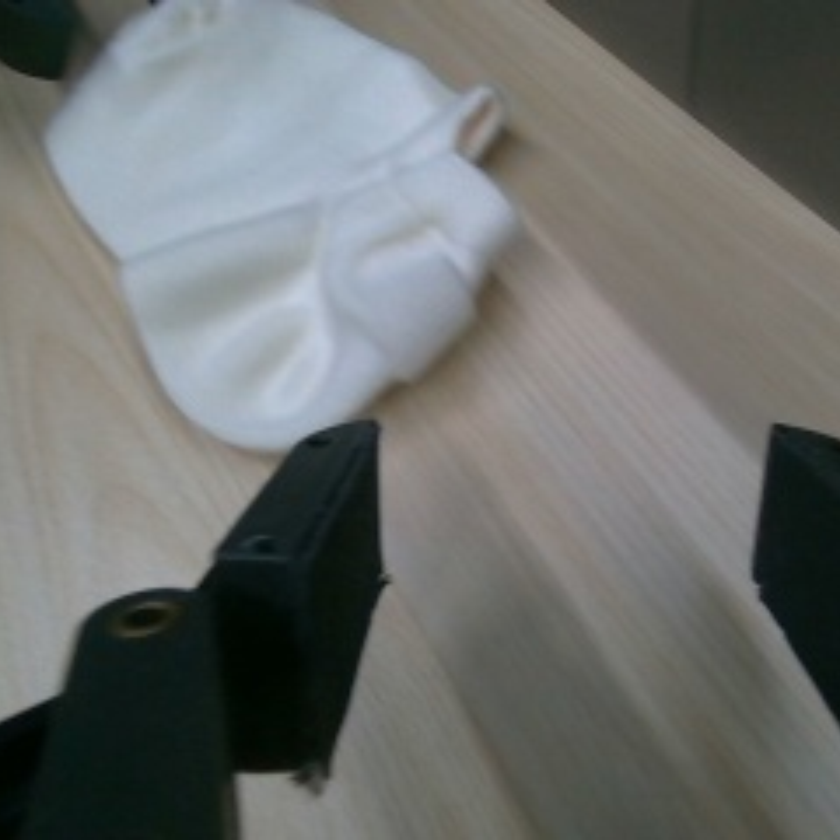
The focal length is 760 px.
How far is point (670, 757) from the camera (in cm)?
10.9
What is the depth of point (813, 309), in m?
0.142
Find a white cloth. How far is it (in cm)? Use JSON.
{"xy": [264, 145], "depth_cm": 17.7}
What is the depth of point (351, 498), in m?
0.080
